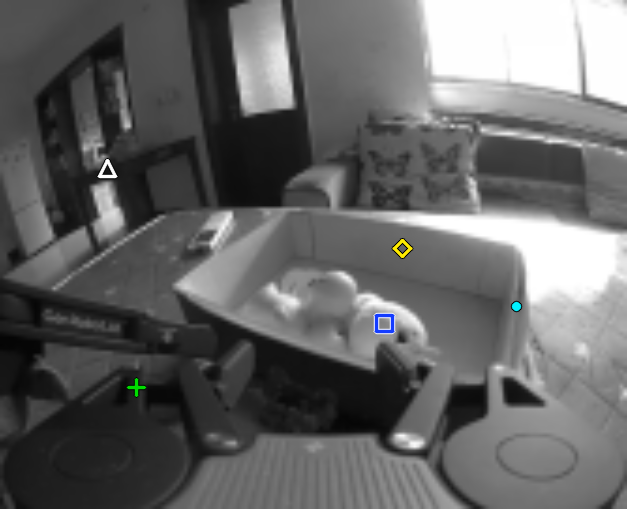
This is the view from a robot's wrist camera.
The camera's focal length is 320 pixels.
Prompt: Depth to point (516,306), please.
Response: 19.9cm

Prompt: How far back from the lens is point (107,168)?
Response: 184.4cm

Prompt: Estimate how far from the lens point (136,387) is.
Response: 7.2cm

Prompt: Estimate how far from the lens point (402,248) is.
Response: 34.8cm

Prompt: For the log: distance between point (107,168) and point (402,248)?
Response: 223.2cm

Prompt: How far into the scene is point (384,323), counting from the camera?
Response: 22.6cm

